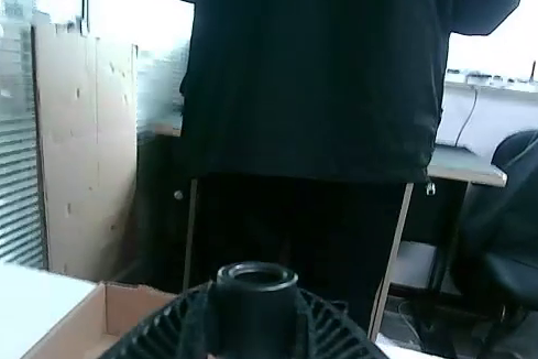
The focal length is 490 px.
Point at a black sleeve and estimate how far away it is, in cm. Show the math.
Pixel: (256, 344)
Opposite edges: (220, 343), (295, 343)
Span in pixels = 295 - 220 = 75 px
Real span: about 2.0 cm
Depth = focal length * real span / span in pixels = 490 * 2.0 / 75 = 13.1 cm
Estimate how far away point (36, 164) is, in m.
1.089
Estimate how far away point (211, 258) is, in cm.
92.3
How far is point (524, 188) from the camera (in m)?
1.594
